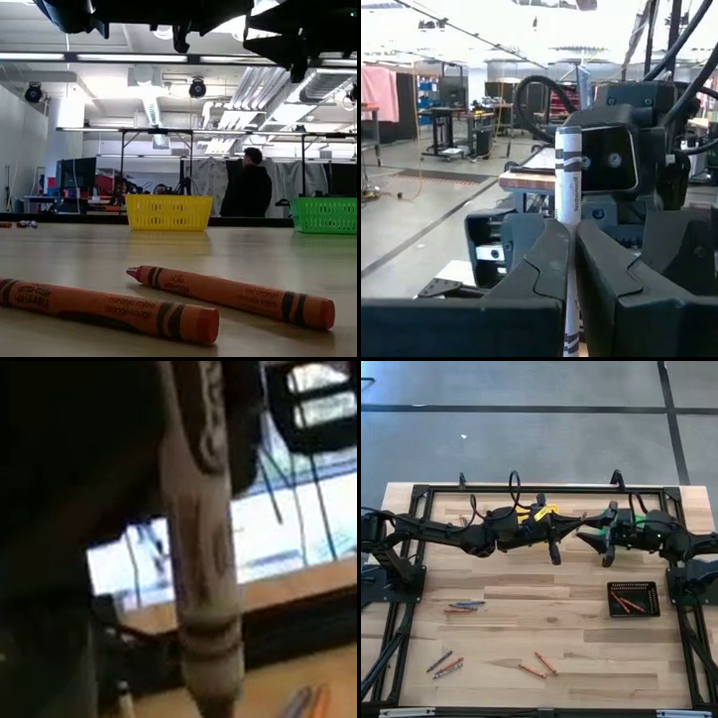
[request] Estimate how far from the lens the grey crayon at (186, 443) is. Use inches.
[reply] 3.7 in
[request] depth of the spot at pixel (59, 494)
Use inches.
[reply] 4.6 in
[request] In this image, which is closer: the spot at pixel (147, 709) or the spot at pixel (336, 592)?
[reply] the spot at pixel (147, 709)
